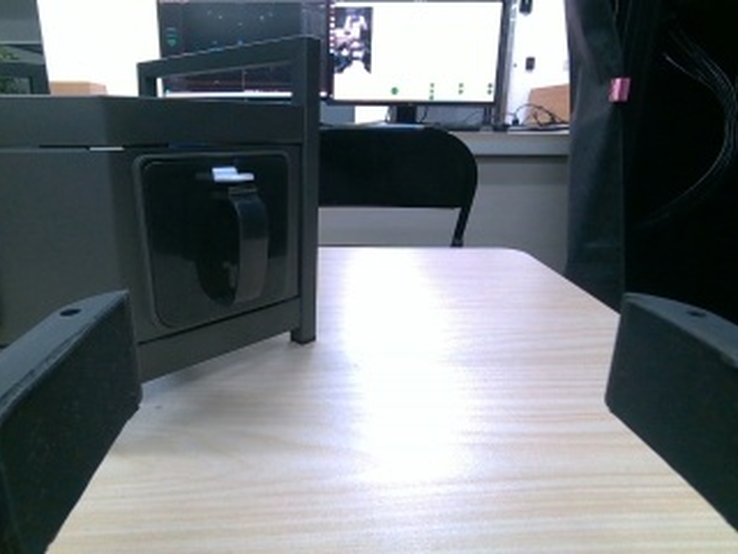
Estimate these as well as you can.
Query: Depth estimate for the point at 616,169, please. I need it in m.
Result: 1.313 m.
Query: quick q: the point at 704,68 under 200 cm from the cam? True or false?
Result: True.
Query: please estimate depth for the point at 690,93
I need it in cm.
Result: 125.9 cm.
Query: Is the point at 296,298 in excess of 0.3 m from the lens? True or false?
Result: False.
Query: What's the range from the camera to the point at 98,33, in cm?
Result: 345.2 cm.
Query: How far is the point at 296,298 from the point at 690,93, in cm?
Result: 136.3 cm.
